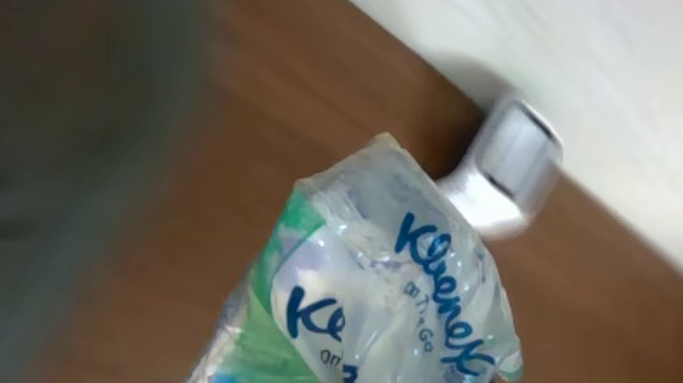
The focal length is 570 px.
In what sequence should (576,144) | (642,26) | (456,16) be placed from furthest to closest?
(576,144)
(456,16)
(642,26)

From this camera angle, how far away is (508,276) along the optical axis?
0.631m

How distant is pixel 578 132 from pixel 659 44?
0.553 feet

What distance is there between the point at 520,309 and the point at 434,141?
0.224m

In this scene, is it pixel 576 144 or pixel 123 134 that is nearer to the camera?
pixel 123 134

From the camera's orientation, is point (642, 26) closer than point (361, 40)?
Yes

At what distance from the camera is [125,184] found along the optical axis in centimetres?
43.9

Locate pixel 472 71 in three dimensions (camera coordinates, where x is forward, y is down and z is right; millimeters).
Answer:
(590, -128, 141)

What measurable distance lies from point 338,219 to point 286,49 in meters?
0.454

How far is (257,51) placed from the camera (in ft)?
1.654

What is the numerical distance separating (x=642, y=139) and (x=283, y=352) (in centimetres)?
57.7

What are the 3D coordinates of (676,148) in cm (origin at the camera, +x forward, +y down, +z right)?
(55.2, -4.6, 35.3)

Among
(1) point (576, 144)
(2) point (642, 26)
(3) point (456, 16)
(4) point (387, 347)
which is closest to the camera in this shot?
(4) point (387, 347)

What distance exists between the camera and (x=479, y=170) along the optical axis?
1.812 feet

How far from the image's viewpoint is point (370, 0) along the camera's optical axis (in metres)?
0.559

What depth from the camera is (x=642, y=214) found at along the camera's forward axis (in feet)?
2.291

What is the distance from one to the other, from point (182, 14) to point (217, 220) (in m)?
0.170

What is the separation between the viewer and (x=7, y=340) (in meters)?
0.393

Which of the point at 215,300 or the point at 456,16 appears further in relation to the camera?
the point at 456,16

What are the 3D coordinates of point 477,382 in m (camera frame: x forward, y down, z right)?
(0.082, 0.028, 0.020)

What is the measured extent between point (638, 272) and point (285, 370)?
0.803 meters

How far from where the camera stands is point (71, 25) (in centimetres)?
43.3

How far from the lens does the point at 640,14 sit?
0.430m
